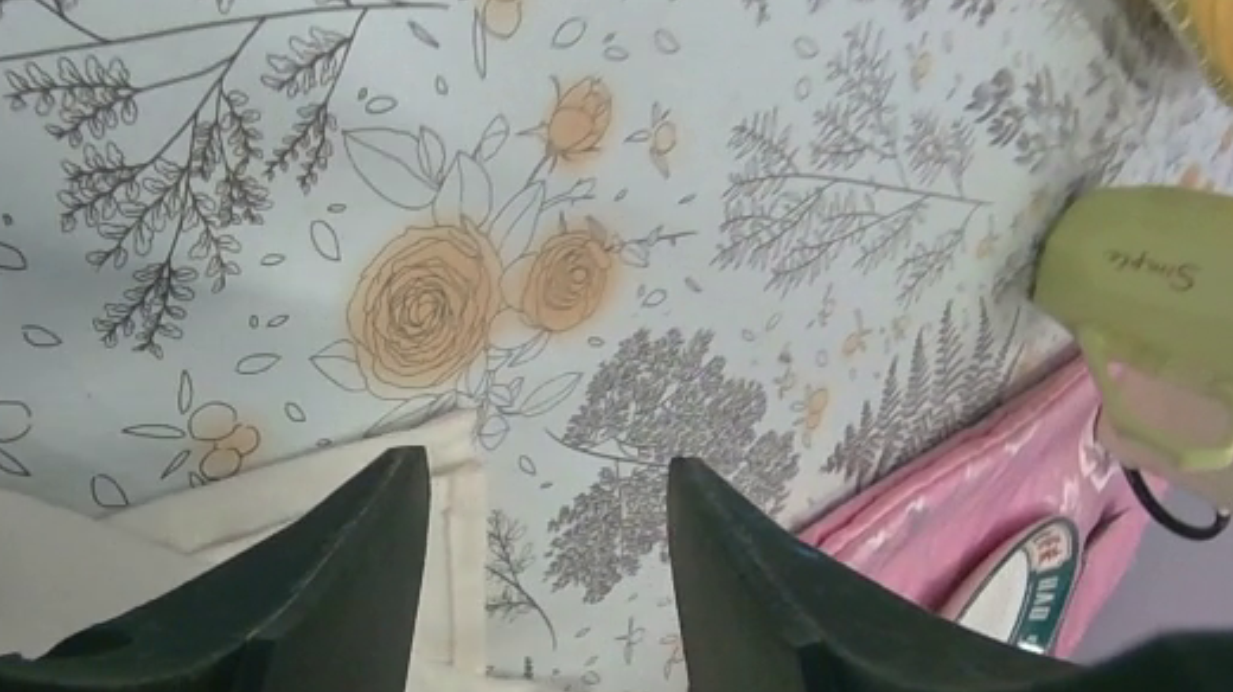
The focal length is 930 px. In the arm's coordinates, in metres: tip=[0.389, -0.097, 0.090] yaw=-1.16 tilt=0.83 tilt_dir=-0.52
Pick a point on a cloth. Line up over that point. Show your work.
Cloth: pixel (921, 529)
Going straight down, the gripper lands at: (338, 349)
Offset right in the picture ≈ 0.257 m
Offset up in the picture ≈ -0.152 m
Picture right, in the arm's axes = (cos(yaw), sin(yaw)) = (cos(-1.16), sin(-1.16)) = (0.399, -0.917)
Picture up, in the arm's axes = (-sin(yaw), cos(yaw)) = (0.917, 0.399)
Move = offset right × picture right + offset up × picture up = 0.257 × (0.399, -0.917) + (-0.152) × (0.917, 0.399) = (-0.037, -0.296) m
New position = tip + move = (0.389, -0.097) + (-0.037, -0.296) = (0.352, -0.393) m
Distance to move = √((-0.037)² + (-0.296)²) = 0.298 m
Lined up to begin with (within 0.02 m)? 0.298 ≥ 0.02, so no
